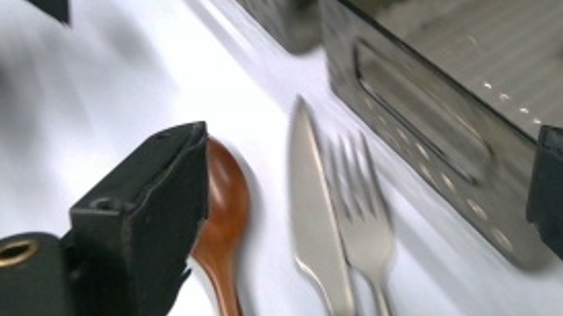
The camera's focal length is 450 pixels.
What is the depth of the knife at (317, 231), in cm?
20.9
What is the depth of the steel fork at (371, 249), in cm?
19.7
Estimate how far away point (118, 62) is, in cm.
30.5
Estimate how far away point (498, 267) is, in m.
0.190
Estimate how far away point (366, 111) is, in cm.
23.7
